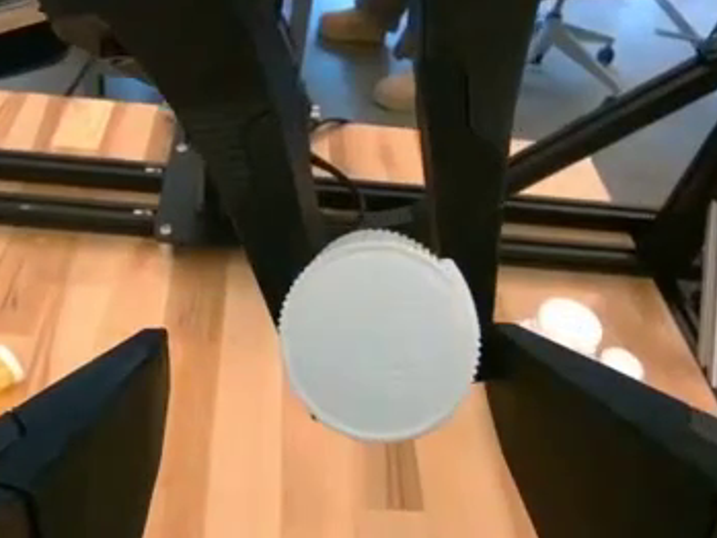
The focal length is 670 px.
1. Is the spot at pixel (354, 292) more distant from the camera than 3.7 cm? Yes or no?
Yes.
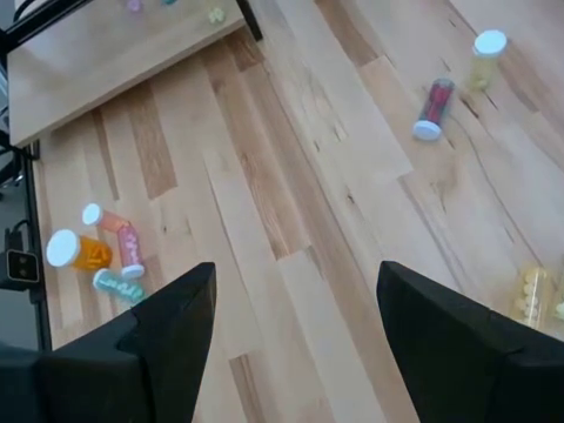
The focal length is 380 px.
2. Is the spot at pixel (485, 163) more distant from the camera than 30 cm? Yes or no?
Yes.
